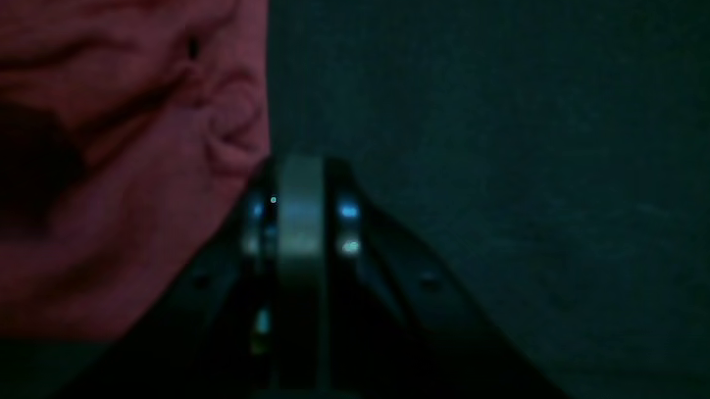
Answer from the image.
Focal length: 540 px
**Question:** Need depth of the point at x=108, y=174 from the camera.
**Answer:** About 0.186 metres from the camera.

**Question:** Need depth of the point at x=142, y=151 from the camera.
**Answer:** About 0.187 metres from the camera.

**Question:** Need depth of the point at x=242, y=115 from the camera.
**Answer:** About 0.194 metres from the camera.

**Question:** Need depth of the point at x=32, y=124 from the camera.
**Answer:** About 0.181 metres from the camera.

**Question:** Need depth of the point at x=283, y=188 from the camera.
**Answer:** About 0.094 metres from the camera.

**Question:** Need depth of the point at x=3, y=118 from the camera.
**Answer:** About 0.180 metres from the camera.

